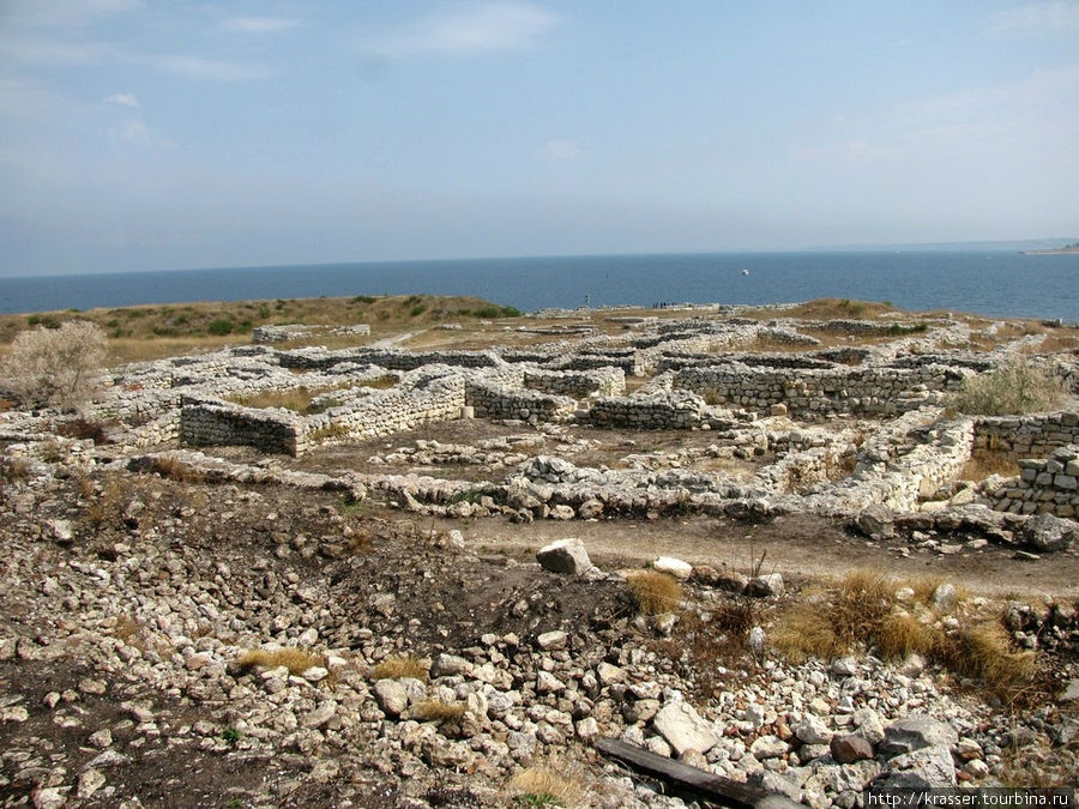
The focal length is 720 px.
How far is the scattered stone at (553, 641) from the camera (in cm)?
676.2
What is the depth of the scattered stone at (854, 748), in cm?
530.1
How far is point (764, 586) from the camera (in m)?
7.332
